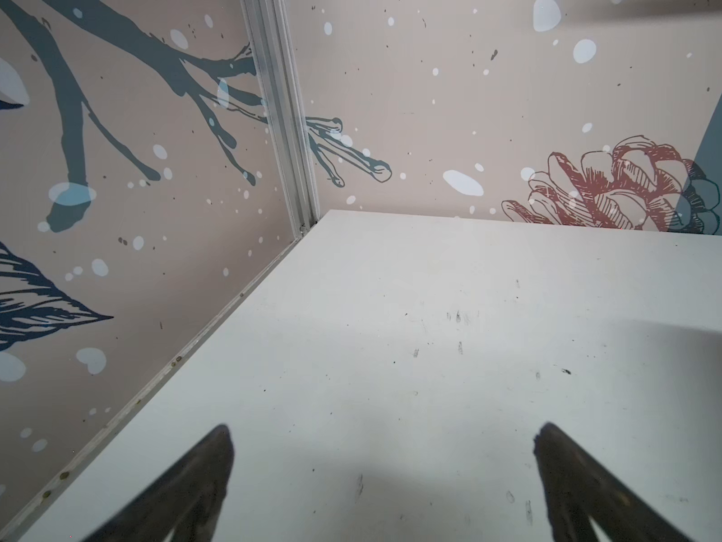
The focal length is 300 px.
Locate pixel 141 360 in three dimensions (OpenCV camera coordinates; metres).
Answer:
(-0.223, 0.085, 0.330)

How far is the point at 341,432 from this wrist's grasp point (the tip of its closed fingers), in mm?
141

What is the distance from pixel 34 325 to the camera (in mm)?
248

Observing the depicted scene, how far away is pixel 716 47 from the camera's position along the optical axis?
298 mm

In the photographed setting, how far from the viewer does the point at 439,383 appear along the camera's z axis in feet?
0.796

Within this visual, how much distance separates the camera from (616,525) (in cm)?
6.1

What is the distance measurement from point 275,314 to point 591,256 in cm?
37.7

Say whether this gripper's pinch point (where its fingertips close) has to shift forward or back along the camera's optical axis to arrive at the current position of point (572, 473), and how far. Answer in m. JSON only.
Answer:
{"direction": "back", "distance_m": 0.022}

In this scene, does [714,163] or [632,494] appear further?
[714,163]

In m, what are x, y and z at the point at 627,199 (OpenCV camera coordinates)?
(0.370, -0.092, 0.393)

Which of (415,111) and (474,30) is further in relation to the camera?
(415,111)

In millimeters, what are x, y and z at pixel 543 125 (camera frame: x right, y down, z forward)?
(245, -181, 385)

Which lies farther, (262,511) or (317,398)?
(317,398)

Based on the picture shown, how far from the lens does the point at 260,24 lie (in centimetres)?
40.6

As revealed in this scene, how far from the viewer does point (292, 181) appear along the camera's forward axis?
0.520 m

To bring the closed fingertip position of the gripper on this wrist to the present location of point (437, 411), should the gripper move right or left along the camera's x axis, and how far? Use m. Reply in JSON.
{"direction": "right", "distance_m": 0.052}

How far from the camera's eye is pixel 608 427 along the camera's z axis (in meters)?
0.198

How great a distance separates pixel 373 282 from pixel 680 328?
0.294 meters

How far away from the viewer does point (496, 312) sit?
0.296m

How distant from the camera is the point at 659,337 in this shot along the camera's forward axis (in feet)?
0.815

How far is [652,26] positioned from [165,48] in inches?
20.31

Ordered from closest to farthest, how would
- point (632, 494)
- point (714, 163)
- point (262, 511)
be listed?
point (632, 494) < point (262, 511) < point (714, 163)

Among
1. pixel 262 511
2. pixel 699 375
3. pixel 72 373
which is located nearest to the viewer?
pixel 262 511

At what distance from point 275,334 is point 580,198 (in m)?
0.440

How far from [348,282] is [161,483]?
295 millimetres

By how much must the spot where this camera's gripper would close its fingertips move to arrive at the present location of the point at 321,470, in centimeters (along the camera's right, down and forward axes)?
(-3.1, 7.3, 10.9)
